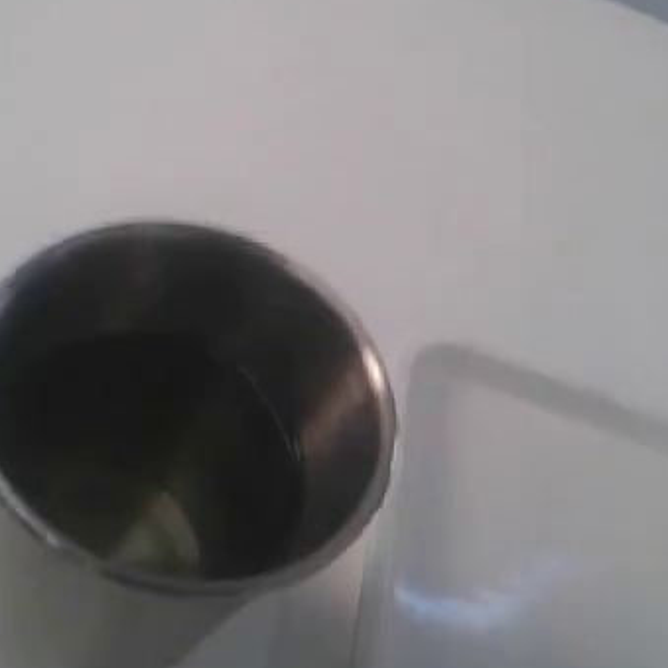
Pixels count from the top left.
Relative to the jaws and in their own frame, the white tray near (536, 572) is 8.1 cm to the right, 16.2 cm down and 17.1 cm forward.
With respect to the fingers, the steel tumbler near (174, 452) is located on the left.
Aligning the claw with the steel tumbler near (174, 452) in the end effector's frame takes 3.5 cm to the left and 8.1 cm down.
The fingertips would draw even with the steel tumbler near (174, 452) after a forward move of 12.3 cm.
